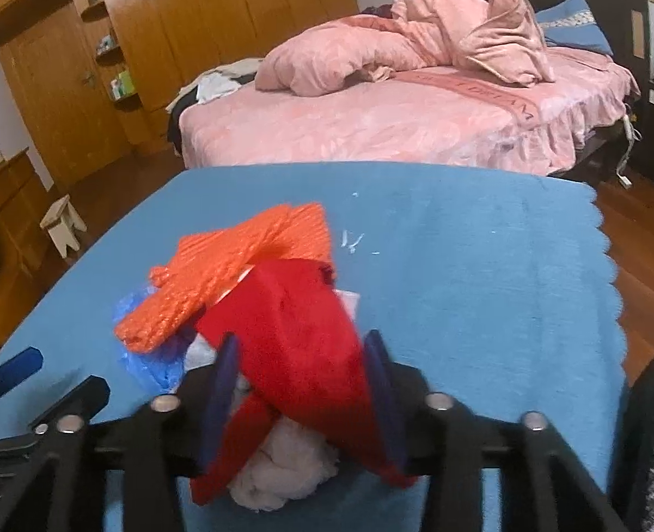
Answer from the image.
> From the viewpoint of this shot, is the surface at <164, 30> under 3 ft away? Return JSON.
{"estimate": false}
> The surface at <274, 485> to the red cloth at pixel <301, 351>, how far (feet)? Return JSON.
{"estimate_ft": 0.2}
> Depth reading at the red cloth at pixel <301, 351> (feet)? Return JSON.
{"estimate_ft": 0.5}
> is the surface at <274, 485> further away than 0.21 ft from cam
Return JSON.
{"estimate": true}
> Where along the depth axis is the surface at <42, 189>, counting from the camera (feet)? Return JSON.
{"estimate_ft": 5.1}
